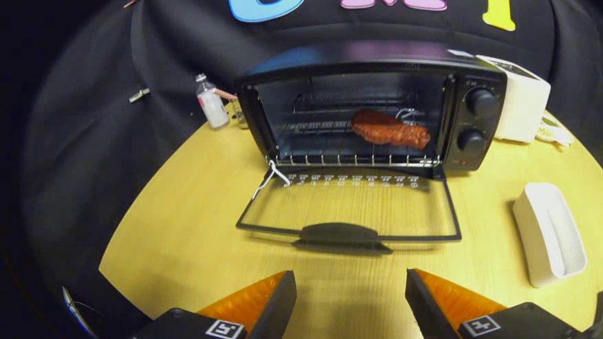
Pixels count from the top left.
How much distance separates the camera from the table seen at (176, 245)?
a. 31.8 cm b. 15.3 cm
a
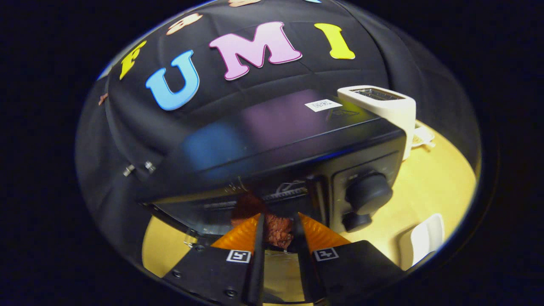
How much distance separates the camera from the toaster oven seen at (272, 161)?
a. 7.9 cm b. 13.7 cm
a
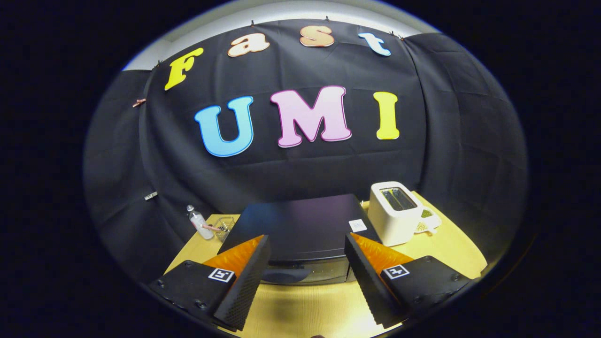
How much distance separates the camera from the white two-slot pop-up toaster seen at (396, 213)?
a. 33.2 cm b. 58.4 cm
a
